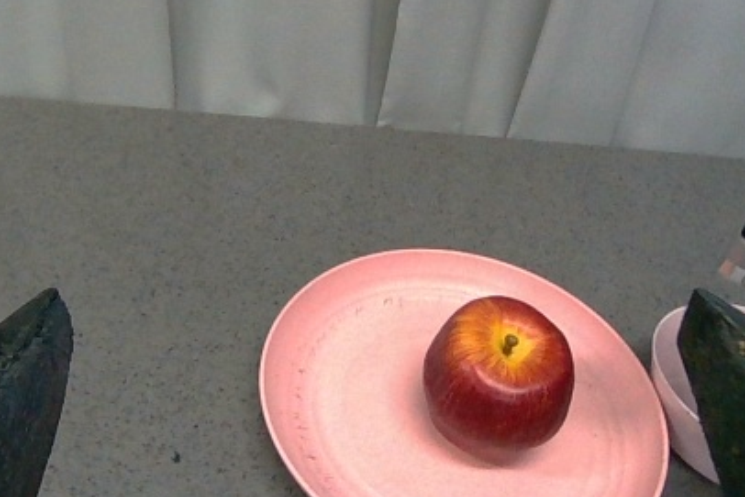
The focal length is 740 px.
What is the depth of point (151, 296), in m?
0.51
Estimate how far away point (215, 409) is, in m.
0.43
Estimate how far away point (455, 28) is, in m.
0.66
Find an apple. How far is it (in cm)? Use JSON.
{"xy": [498, 362], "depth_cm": 37.0}
